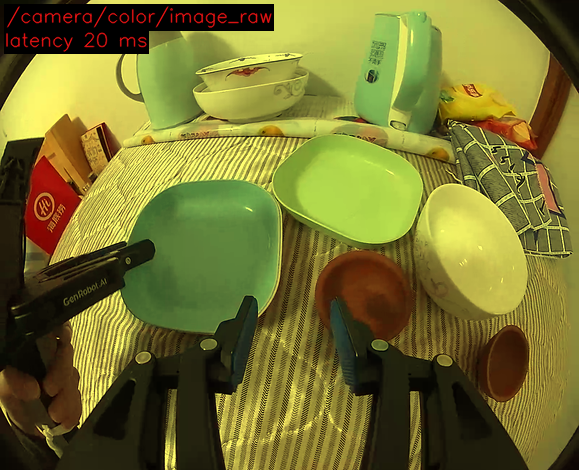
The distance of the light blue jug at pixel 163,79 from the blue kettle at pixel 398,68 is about 38.8 centimeters.
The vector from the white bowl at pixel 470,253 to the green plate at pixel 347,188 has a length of 15.2 centimeters.
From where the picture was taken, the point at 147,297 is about 15.8 centimeters away.
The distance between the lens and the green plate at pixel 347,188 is 24.0 centimeters.
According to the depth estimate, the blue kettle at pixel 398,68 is 20.4 centimeters from the camera.
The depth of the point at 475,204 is 16.0 centimeters.
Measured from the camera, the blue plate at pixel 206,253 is 19.4 centimeters away.
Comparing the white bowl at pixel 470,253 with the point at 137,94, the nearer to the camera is the white bowl at pixel 470,253.
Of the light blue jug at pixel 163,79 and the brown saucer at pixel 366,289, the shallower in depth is the brown saucer.
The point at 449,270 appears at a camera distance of 11.8 centimeters.
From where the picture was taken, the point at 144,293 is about 15.7 centimeters away.
